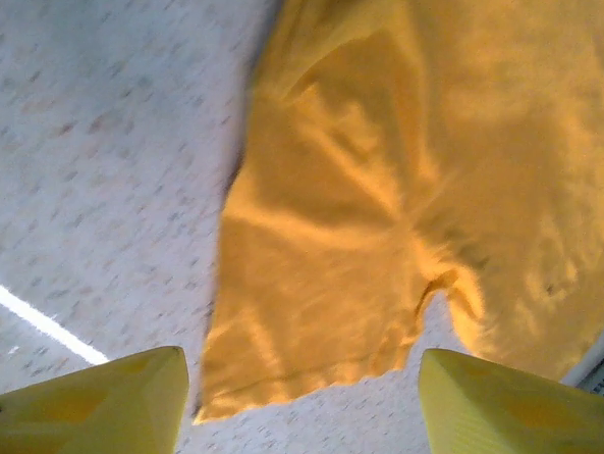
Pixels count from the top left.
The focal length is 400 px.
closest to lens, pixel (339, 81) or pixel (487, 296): pixel (339, 81)
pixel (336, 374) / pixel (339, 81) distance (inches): 7.7
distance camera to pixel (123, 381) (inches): 2.8
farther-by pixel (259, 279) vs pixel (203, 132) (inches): 1.8
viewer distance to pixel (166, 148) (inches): 6.1
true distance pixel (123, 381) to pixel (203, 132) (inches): 4.4
